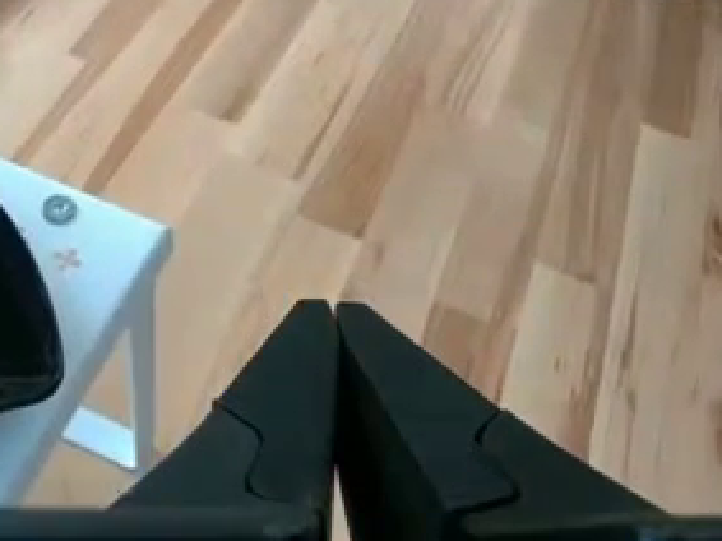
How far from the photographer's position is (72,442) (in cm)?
34.1

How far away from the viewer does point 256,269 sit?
0.413 meters

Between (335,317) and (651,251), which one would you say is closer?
(335,317)

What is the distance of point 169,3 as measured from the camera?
51.5 centimetres

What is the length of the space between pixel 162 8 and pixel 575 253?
29.4 centimetres

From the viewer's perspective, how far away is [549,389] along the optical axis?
1.353 ft

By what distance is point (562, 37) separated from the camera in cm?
57.8

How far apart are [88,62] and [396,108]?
188mm

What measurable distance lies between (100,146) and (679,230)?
1.082 feet

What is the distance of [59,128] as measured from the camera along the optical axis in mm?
436

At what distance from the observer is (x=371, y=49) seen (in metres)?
0.528

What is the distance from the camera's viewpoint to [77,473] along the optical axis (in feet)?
1.101

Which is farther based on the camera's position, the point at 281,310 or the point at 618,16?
the point at 618,16

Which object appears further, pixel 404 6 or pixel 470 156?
pixel 404 6

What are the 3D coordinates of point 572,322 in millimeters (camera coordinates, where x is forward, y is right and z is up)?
(438, 106, -26)

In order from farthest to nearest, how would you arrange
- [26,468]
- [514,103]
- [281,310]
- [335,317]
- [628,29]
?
1. [628,29]
2. [514,103]
3. [281,310]
4. [26,468]
5. [335,317]

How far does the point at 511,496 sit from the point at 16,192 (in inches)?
7.79

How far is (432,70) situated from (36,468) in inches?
15.73

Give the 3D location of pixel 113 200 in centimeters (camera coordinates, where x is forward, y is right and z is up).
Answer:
(41.8, -12.9, 3.6)

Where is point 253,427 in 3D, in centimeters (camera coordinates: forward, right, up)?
(7.0, -0.9, -1.3)

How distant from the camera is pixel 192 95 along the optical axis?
473 mm

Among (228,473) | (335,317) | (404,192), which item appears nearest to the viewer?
(228,473)

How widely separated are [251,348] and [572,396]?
0.508 feet
